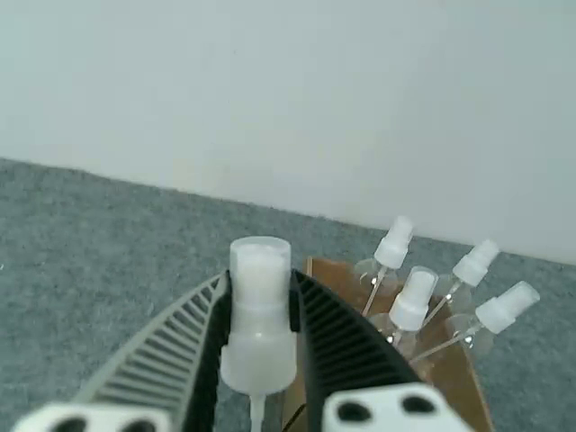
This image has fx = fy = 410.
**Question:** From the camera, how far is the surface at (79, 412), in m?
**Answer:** 0.072 m

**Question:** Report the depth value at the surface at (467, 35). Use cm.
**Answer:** 42.7 cm

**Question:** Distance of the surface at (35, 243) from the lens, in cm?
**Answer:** 37.9 cm

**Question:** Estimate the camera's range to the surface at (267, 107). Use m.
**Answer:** 0.455 m

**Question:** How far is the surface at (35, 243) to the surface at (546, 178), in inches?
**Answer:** 24.7 in

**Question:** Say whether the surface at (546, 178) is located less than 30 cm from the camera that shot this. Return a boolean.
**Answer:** false

